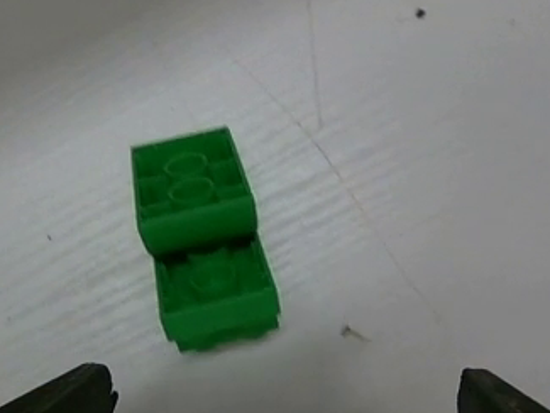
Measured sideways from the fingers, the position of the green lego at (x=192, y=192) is 2.8 centimeters left.
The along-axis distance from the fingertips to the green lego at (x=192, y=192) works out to 6.5 centimeters.
